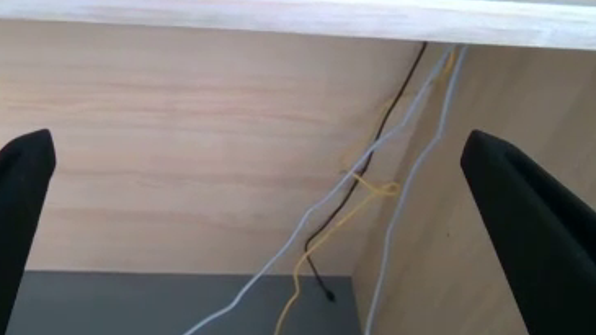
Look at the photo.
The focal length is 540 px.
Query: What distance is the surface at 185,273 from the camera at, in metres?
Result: ~1.143 metres.
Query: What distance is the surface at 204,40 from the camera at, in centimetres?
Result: ~76.1 centimetres.
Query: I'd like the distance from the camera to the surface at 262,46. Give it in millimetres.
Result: ~770 millimetres.
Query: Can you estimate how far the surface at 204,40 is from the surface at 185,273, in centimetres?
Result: ~56.7 centimetres.
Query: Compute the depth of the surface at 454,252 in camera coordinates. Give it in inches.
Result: ~31.4 inches.
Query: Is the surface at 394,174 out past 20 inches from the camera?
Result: Yes.
